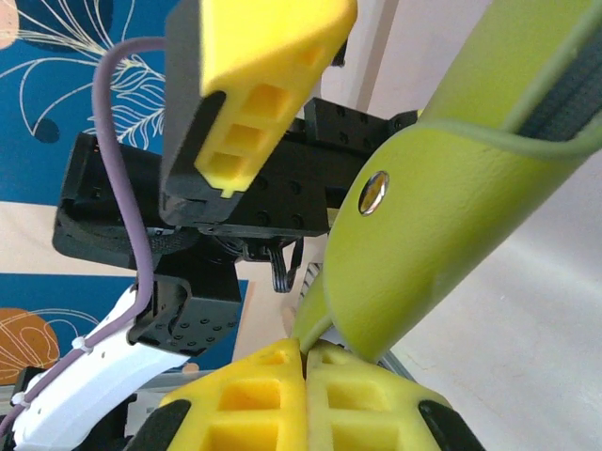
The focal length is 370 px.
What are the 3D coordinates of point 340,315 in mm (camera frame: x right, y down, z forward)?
(9, 19, 77)

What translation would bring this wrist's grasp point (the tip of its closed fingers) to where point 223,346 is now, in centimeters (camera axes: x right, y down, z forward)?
(-16.2, 22.2, 68.6)

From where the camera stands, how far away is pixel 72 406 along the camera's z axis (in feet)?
0.982

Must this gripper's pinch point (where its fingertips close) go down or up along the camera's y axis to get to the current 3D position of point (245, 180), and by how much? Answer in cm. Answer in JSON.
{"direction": "up", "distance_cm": 4.7}

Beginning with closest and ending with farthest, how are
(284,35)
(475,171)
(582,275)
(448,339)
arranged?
(475,171)
(284,35)
(582,275)
(448,339)

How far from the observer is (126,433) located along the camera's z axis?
1.243 feet

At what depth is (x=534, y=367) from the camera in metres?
0.343

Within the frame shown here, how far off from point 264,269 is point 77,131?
40.5 cm

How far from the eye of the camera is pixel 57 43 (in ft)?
1.627

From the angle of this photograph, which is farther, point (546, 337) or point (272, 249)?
point (546, 337)

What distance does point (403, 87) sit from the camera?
552 millimetres

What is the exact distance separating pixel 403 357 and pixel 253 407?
18.89 inches

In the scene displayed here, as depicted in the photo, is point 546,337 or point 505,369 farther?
point 505,369

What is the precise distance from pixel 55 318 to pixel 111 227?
0.586 m

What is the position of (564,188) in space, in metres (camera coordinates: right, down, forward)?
(0.241, -0.034, 0.332)

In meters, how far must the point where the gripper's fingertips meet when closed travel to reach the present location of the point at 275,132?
0.060

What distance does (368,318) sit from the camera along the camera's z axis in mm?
75

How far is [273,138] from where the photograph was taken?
4.04 inches

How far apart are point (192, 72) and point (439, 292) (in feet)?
0.252

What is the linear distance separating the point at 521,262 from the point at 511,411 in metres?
0.147

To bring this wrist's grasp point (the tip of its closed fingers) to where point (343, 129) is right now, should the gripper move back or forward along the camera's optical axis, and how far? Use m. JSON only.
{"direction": "forward", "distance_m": 0.089}

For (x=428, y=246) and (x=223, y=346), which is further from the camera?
(x=223, y=346)

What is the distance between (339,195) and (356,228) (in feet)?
0.343

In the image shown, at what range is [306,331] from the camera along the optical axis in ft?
0.283

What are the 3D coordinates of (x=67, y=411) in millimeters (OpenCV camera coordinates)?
(-191, 153, 302)

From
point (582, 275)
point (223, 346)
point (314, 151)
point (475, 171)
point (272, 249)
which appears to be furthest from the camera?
point (223, 346)

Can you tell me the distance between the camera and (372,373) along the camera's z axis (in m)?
0.073
